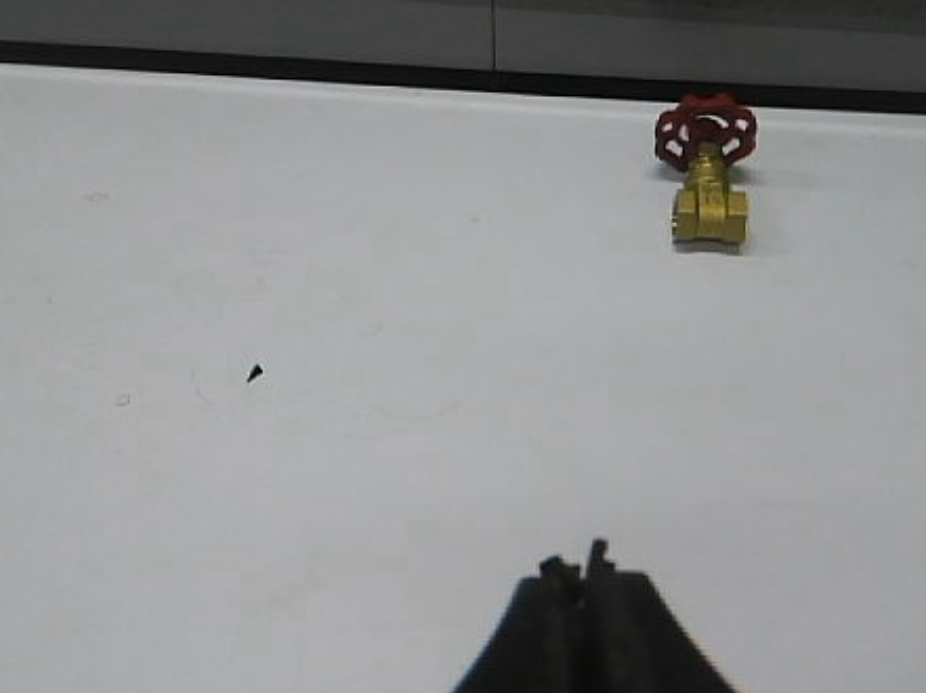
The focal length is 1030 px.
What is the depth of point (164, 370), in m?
0.427
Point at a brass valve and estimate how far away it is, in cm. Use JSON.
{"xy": [708, 133], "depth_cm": 51.4}
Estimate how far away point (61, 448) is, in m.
0.396
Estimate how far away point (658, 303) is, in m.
0.473
